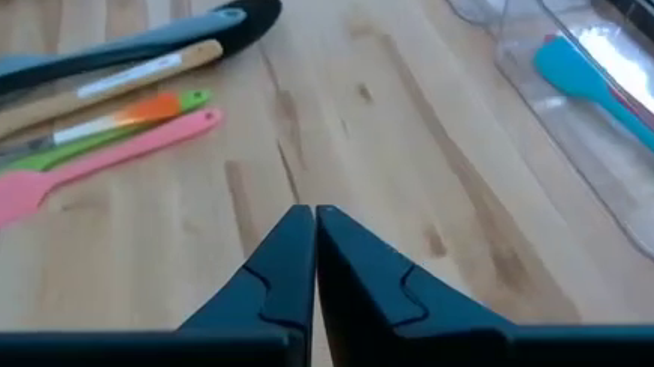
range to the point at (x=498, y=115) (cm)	41
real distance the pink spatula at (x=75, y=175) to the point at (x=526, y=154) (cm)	34
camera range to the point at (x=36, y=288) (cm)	30
